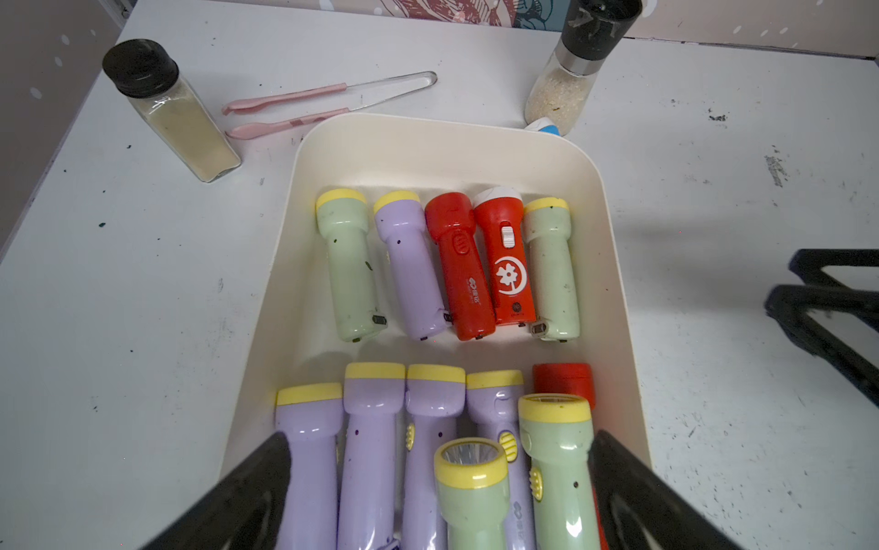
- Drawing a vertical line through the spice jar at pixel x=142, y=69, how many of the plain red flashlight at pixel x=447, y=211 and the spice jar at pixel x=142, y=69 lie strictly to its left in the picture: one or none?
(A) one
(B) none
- B
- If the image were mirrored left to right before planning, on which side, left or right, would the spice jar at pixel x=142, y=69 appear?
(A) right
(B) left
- A
